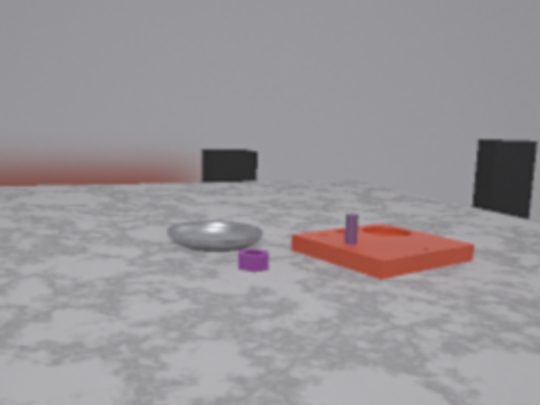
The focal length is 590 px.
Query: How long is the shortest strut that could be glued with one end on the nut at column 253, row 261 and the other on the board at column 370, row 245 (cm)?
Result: 5
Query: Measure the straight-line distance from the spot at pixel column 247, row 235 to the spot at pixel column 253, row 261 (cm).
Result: 12
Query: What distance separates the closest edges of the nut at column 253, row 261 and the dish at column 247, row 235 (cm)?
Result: 3
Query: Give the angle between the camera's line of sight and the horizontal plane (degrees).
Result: 9
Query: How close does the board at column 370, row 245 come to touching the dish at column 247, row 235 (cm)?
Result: 3
